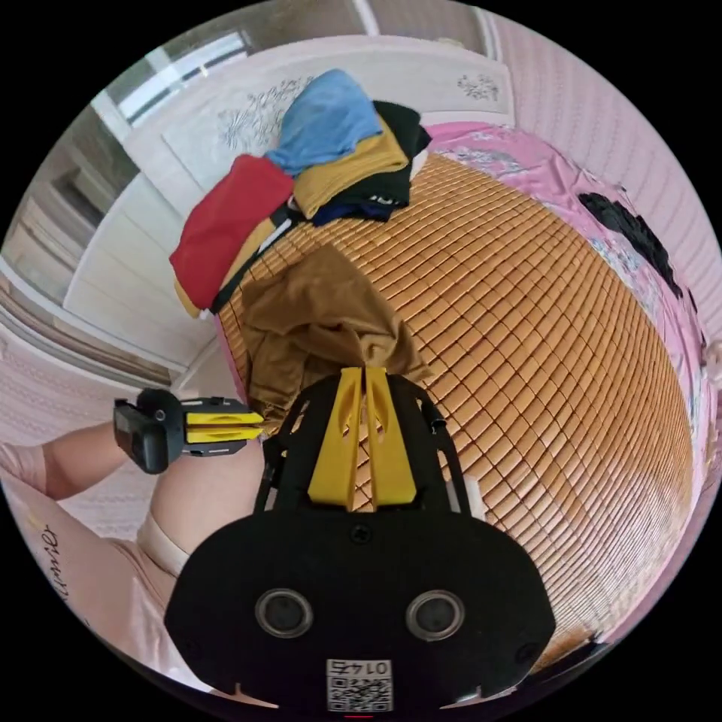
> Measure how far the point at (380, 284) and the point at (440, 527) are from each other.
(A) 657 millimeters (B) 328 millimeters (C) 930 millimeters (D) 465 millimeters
D
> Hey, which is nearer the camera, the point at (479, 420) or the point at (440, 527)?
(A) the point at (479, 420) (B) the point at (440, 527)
B
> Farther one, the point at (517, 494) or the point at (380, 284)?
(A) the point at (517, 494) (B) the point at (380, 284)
B
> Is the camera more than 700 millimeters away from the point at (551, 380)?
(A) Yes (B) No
B
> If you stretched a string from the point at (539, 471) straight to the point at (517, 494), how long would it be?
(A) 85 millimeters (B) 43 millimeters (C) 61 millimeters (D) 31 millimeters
C
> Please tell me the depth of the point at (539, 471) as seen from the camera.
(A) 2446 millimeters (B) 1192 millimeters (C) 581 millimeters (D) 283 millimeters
D
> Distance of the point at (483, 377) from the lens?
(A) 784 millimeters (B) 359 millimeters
B
